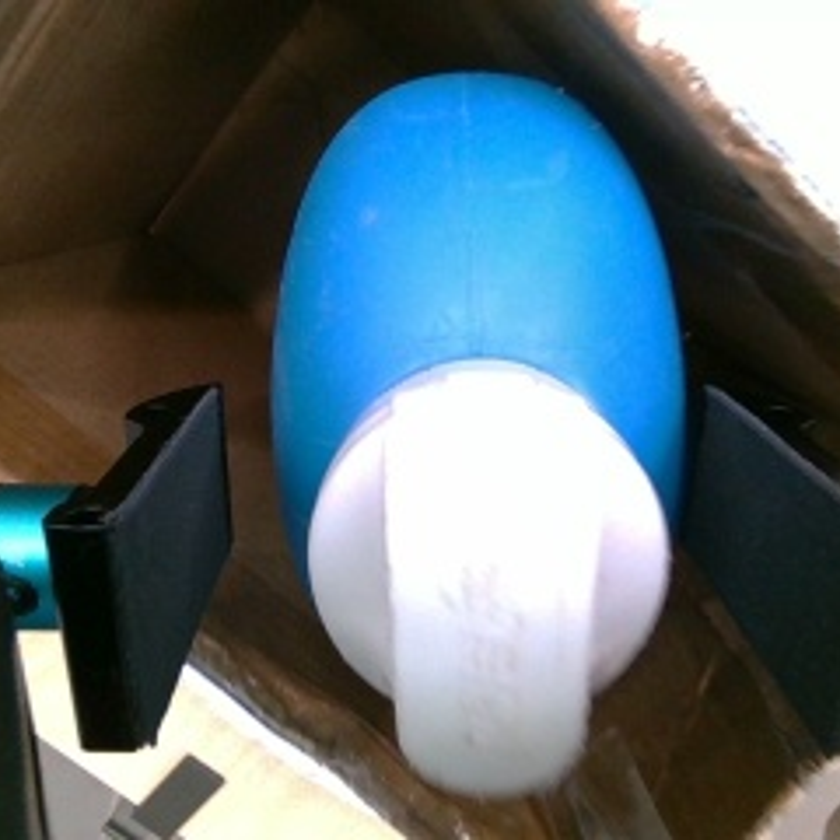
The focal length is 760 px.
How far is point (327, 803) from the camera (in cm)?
33.3
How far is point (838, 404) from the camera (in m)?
0.12
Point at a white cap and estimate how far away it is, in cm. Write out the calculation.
Pixel: (491, 540)
Edges: (325, 483), (631, 659)
Apparent size = √((631 − 325)² + (659 − 483)²) = 353 px
Actual size ≈ 2.8 cm
Distance = focal length × actual size / apparent size = 760 × 2.8 / 353 = 6.0 cm
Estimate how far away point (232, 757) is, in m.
0.33
